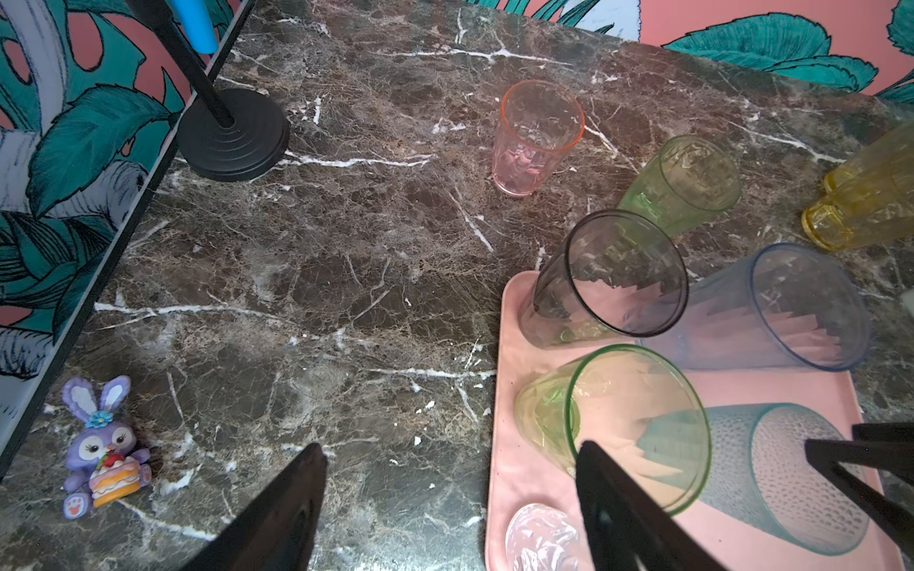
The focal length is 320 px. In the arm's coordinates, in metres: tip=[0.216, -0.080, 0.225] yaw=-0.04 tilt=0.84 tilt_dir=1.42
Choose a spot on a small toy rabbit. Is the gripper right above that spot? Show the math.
Small toy rabbit: pixel (102, 445)
Going straight down, the gripper lands at: (414, 426)
Offset right in the picture ≈ -0.238 m
Offset up in the picture ≈ -0.010 m
Picture right, in the arm's axes = (cos(yaw), sin(yaw)) = (cos(-0.04), sin(-0.04)) = (0.999, -0.040)
Picture up, in the arm's axes = (-sin(yaw), cos(yaw)) = (0.040, 0.999)
Move = offset right × picture right + offset up × picture up = -0.238 × (0.999, -0.040) + (-0.010) × (0.040, 0.999) = (-0.238, 0.000) m
New position = tip + move = (0.216, -0.080) + (-0.238, 0.000) = (-0.022, -0.080) m
Length of the move = √((-0.238)² + 0.000²) = 0.238 m
Lined up (within 0.02 m)? 0.238 ≥ 0.02, so no
